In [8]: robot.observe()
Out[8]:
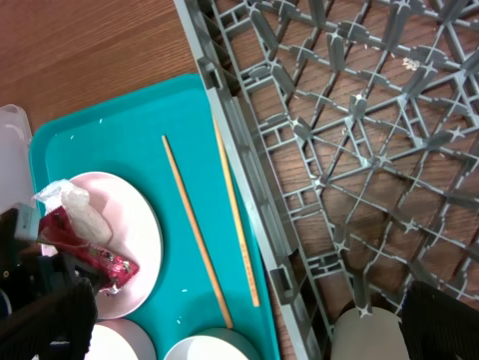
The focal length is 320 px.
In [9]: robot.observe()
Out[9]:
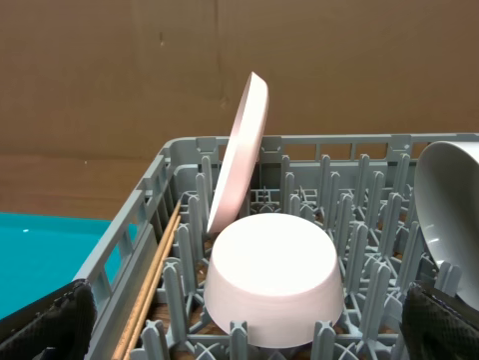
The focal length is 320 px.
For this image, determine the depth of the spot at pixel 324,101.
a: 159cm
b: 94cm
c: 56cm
c
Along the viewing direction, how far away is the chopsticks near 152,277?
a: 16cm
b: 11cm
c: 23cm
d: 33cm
d
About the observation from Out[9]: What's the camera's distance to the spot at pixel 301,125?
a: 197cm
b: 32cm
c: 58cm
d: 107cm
c
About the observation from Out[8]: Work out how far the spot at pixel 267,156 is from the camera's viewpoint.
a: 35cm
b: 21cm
a
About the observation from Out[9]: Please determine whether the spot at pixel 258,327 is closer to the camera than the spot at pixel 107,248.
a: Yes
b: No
a
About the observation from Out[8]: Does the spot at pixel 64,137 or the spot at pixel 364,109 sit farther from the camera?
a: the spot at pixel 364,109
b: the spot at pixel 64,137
b
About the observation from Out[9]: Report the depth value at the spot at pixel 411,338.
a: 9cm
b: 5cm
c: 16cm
a
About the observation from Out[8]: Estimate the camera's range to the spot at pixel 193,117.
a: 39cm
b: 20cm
a
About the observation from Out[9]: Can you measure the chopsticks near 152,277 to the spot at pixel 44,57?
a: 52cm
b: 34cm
a
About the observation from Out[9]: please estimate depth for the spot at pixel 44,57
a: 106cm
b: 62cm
b
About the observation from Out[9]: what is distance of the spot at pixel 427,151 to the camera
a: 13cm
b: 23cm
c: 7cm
b
